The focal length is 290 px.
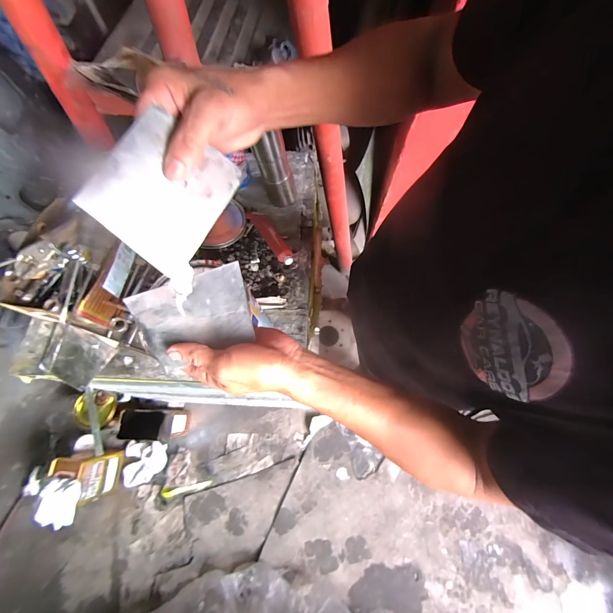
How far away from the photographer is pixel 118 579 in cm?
110.2

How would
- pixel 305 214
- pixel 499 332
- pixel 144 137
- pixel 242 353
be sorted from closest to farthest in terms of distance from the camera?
1. pixel 499 332
2. pixel 144 137
3. pixel 242 353
4. pixel 305 214

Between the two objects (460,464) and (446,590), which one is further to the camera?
(446,590)

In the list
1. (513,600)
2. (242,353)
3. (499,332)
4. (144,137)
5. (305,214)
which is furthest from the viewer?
(513,600)

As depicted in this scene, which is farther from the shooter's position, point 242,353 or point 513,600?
point 513,600

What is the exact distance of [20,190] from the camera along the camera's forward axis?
1343 mm

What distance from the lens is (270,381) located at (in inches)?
11.82

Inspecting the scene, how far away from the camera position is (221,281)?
32.2 centimetres

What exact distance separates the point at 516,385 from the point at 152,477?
4.665 ft

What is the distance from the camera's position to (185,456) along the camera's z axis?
1228 mm

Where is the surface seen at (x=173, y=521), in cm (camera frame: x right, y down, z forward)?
(-52.4, 84.7, 116.8)

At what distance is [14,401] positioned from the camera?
133.5 cm

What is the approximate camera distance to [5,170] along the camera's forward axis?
50.47 inches

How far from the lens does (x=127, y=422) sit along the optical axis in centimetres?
105.2

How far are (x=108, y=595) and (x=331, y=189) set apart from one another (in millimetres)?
1658

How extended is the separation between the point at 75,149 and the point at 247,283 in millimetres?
1554

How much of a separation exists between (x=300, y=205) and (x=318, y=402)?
546 millimetres

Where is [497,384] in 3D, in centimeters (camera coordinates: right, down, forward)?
(14.6, 5.9, 22.2)

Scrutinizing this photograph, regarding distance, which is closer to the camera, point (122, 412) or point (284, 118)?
point (284, 118)

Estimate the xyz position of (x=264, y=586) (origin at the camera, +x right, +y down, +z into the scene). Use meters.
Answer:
(-0.143, 0.961, 1.015)

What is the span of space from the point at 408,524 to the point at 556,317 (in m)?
1.327

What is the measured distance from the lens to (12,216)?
1.301m

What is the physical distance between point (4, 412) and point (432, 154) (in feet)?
6.613
